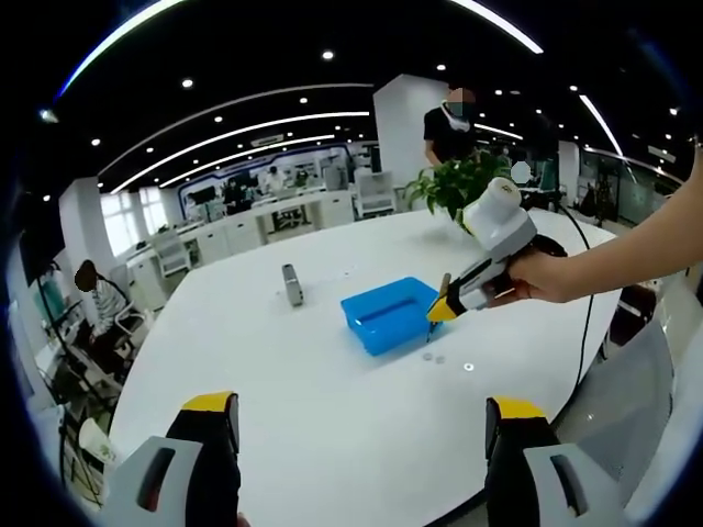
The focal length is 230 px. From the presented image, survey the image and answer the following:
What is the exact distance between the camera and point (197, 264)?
2316 millimetres

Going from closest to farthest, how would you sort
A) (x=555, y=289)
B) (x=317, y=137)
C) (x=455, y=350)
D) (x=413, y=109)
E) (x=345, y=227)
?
1. (x=555, y=289)
2. (x=455, y=350)
3. (x=345, y=227)
4. (x=413, y=109)
5. (x=317, y=137)

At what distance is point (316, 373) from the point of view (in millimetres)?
350

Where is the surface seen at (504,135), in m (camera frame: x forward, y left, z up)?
(3.938, -3.359, 3.612)

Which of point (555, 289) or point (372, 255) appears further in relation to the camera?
point (372, 255)

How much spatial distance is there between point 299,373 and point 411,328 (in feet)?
0.661

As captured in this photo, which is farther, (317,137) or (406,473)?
(317,137)

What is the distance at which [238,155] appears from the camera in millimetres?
4419

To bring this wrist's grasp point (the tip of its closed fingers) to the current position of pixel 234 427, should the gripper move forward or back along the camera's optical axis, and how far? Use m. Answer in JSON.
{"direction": "back", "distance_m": 0.038}

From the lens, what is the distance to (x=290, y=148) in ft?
15.378

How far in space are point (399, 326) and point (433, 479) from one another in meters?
0.236

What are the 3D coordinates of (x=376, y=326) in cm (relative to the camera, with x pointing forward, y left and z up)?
(43.4, -2.2, -7.6)

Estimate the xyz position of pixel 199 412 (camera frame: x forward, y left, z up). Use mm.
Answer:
(68, 69, -53)

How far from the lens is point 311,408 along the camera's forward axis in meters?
0.290

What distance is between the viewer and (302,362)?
14.71 inches

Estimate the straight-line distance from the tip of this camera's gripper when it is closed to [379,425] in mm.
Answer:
187

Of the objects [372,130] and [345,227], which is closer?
[345,227]

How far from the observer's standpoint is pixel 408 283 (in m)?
0.486

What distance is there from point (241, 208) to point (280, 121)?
2.115 metres

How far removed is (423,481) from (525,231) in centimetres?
29.0

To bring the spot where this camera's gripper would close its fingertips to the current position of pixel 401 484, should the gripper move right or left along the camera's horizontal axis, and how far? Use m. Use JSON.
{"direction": "right", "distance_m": 0.037}

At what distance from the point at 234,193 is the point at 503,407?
18.636ft

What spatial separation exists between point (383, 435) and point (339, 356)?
0.538ft

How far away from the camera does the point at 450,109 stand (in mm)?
1209

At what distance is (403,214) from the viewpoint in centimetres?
124.7

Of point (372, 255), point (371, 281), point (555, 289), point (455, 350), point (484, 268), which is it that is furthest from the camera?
point (372, 255)

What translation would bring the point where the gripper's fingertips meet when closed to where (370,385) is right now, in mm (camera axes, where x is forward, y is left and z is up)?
(203, -6, -88)
